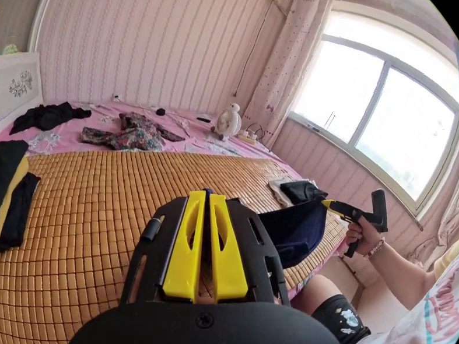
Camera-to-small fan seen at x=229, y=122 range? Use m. 1.164 m, roughly.
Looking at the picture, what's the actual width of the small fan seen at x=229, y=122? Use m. My estimate is 0.237 m.
